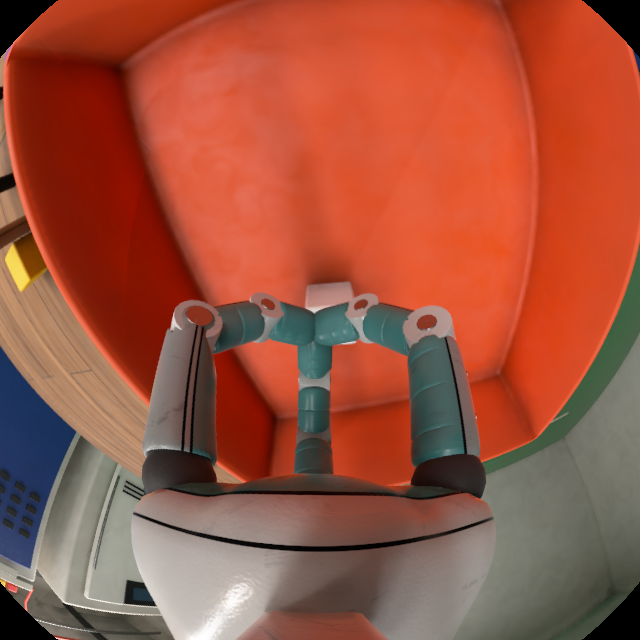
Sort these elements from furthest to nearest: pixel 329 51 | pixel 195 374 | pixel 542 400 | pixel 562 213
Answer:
pixel 542 400 > pixel 562 213 > pixel 329 51 > pixel 195 374

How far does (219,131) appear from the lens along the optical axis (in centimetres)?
13.9

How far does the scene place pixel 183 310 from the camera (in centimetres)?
7.4

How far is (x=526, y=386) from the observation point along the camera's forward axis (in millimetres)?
230

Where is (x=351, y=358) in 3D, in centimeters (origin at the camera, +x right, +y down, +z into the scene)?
(3.5, 4.3, 27.4)

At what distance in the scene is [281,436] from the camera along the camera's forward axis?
31.7 cm

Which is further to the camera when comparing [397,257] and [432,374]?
[397,257]

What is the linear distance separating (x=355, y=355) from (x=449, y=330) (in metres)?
0.203

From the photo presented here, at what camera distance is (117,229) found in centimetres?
12.3

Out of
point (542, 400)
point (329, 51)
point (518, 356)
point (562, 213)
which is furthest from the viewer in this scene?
point (518, 356)

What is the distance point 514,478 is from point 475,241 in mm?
5661

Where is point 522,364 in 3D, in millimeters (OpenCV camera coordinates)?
(255, 56, 238)

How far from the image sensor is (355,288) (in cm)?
22.2

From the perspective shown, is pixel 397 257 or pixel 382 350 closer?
pixel 397 257

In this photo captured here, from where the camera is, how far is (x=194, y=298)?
213 millimetres

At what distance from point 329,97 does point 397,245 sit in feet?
0.431

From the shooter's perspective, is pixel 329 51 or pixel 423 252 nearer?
pixel 329 51

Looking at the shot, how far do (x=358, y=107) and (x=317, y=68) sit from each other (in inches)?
1.72

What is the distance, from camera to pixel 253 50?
3.90 inches

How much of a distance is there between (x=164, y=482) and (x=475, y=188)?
25.2 cm

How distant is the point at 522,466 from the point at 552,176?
583.0 cm

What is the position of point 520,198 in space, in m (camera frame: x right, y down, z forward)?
(0.188, -0.114, 0.160)

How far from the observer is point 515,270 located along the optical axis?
0.205m
